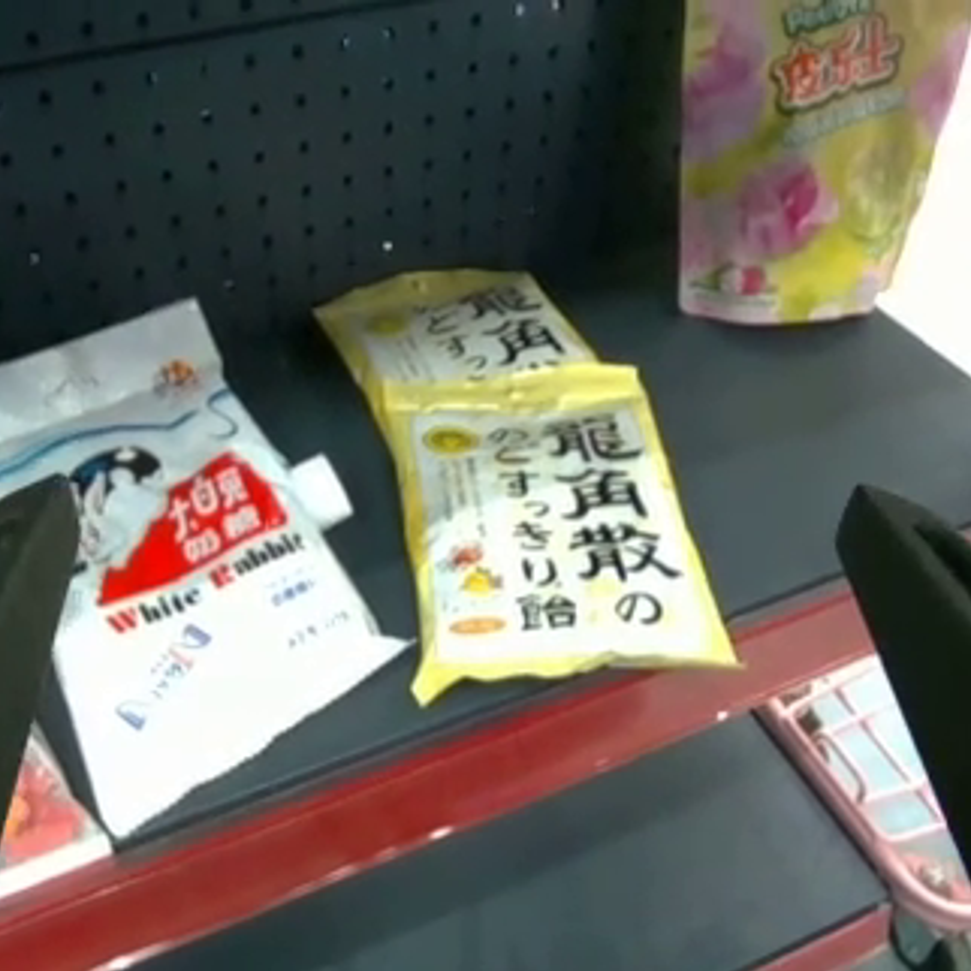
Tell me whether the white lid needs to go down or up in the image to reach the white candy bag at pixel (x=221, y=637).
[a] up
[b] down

b

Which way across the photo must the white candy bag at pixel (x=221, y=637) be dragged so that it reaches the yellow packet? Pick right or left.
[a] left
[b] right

b

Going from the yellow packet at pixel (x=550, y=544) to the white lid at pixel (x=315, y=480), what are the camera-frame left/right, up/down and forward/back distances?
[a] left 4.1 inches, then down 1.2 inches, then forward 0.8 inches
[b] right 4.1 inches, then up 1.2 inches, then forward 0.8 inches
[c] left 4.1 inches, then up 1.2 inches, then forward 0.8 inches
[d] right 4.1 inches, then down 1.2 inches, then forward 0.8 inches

c

